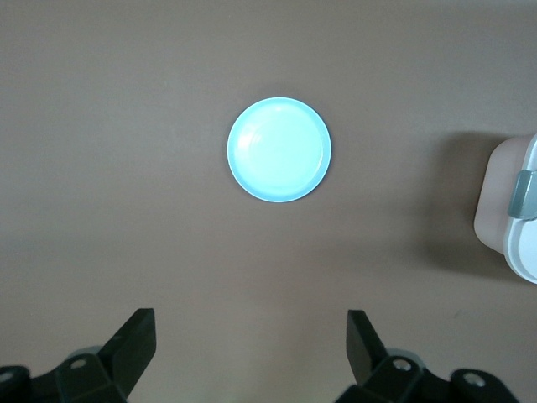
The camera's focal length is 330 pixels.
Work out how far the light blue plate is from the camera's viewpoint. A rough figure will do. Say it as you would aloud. Fifty-nine centimetres
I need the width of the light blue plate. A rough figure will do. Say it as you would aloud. Eighteen centimetres
